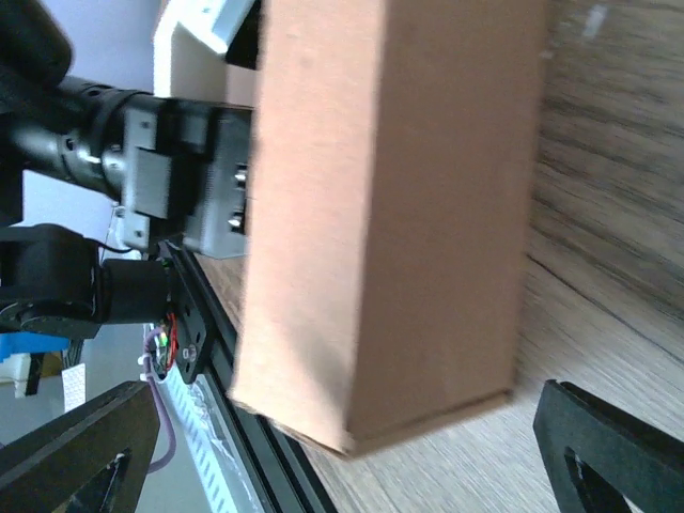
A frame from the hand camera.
(1) Is the spot at pixel (x=109, y=455) in excess of 0.033 meters from the lens?
Solution: Yes
(2) Camera distance of the spot at pixel (x=282, y=397)?
Solution: 0.118 meters
(3) Depth reading at the spot at pixel (x=19, y=336)?
Solution: 0.797 meters
(4) From the camera's point of view, which is nearer: the spot at pixel (x=68, y=244) or the spot at pixel (x=121, y=423)?
Solution: The spot at pixel (x=121, y=423)
(5) I want to know how far the spot at pixel (x=45, y=297) is from the camera.
Solution: 0.317 meters
(6) Give me the depth of the spot at pixel (x=502, y=185).
Solution: 0.148 meters
